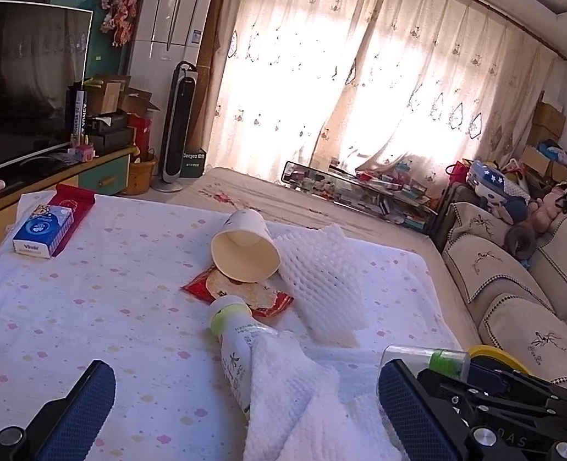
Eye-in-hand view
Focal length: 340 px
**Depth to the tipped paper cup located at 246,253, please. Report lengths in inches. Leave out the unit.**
15.0

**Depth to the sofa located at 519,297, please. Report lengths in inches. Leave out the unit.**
52.1

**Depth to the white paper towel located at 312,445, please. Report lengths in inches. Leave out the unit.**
6.7

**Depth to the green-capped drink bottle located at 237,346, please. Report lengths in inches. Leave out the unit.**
9.6

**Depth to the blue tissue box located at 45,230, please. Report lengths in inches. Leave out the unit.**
12.8

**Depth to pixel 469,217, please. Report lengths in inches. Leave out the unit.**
80.6

